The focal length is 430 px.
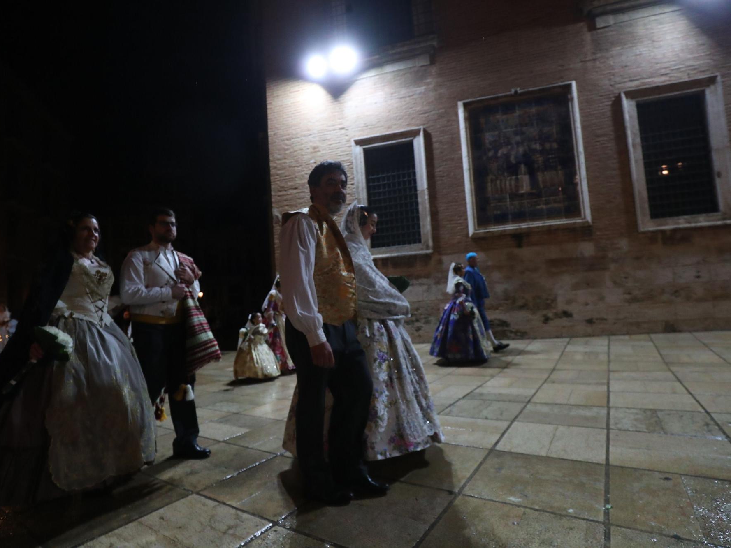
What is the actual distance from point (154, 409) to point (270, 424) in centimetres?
125

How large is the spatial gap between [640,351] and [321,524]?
721cm

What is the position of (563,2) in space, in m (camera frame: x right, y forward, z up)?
(4.96, 10.86, 6.82)

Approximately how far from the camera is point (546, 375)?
583 centimetres

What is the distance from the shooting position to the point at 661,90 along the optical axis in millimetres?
10221

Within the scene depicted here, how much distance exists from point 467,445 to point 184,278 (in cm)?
246

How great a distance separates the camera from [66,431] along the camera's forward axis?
7.67 feet

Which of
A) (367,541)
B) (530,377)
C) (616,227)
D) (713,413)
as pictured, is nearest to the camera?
(367,541)

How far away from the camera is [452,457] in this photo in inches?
115

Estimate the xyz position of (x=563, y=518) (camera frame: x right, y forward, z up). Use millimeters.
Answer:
(932, 2041, -1153)

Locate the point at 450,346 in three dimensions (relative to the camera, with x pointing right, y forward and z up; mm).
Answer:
(1410, 7144, -1210)

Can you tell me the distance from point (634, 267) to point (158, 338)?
1041 cm

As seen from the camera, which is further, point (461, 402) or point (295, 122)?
point (295, 122)

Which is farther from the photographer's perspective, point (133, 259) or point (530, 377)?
point (530, 377)

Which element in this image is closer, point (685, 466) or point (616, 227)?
point (685, 466)

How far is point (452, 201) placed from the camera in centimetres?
1131

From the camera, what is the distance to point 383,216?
479 inches

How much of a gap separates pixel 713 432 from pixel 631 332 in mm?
7666

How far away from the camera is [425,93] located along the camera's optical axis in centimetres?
1174

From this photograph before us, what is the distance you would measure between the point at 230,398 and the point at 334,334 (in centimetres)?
369

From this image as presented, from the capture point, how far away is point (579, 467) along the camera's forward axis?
264 centimetres

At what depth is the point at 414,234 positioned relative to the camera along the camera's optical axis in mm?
11890

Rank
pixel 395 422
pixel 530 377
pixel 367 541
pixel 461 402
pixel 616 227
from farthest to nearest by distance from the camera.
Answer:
pixel 616 227 → pixel 530 377 → pixel 461 402 → pixel 395 422 → pixel 367 541
